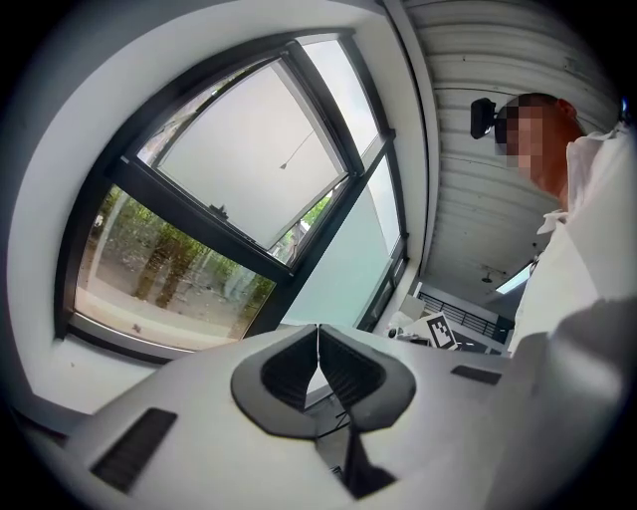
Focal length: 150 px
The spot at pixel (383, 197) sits 156.1 cm from the camera.
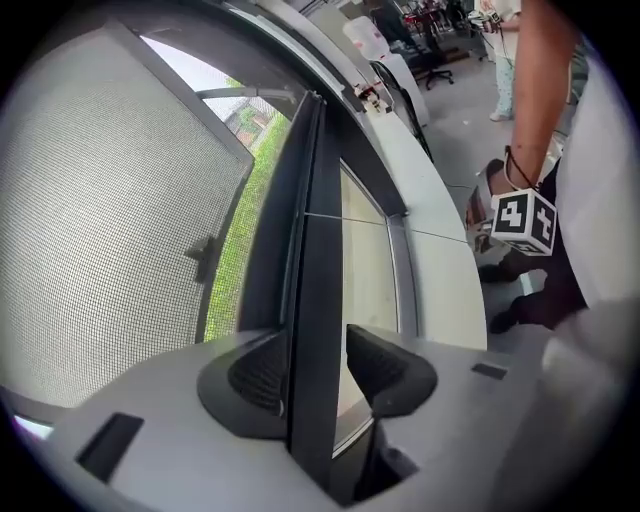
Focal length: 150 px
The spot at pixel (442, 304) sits 52.3 cm from the camera.
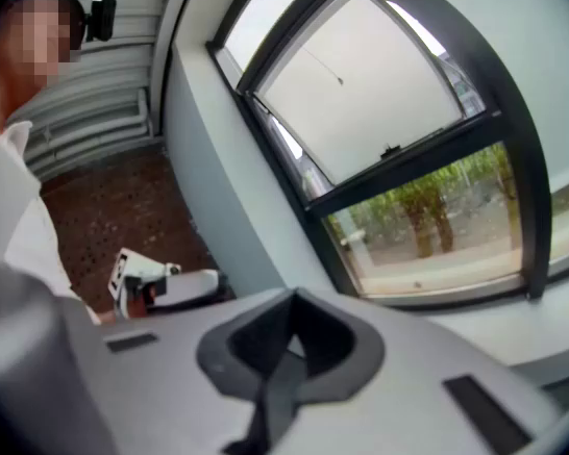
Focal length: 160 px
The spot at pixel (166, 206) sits 143.3 cm from the camera.
